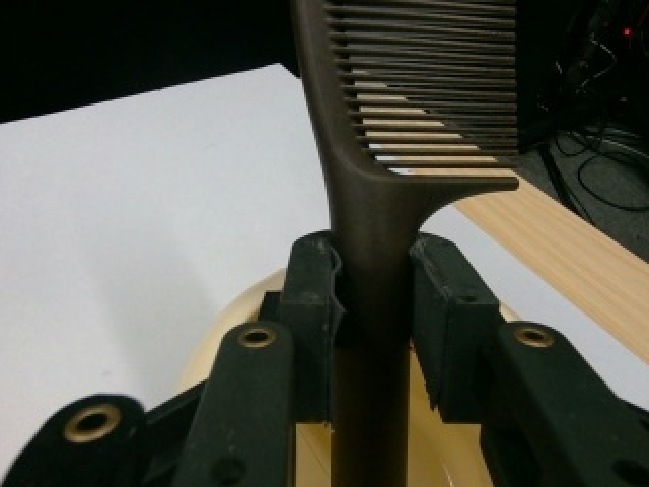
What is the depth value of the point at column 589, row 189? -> 1.396 m.
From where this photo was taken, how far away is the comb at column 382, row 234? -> 0.085 m.
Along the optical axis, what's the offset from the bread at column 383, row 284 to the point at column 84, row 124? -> No bread visible.
